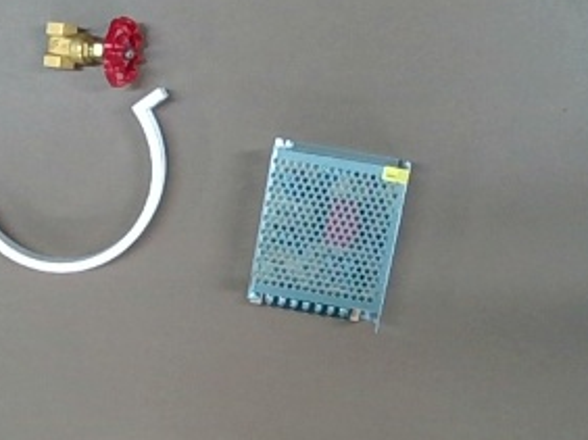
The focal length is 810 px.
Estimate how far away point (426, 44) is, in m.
0.609
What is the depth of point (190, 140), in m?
0.632
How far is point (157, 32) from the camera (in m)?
0.622
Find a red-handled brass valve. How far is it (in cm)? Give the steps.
Pixel: (71, 49)
Endpoints: (46, 52), (142, 52)
Span in pixels = 142 - 46 = 96 px
Real span ~ 7.3 cm
Distance = focal length * real span / span in pixels = 810 * 7.3 / 96 = 61.6 cm
